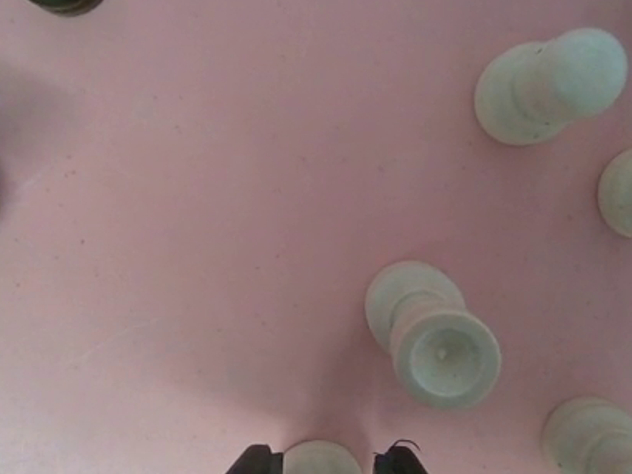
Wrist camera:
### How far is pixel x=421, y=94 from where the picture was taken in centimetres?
10.2

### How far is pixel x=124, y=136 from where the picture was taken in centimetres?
10.2

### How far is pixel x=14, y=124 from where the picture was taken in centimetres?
10.2

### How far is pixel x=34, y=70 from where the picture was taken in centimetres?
10.1

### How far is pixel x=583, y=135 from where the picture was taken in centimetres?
10.3

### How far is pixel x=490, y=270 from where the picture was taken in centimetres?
10.5

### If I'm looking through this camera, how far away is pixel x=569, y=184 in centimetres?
10.4

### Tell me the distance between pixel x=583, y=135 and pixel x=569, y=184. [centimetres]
0.9

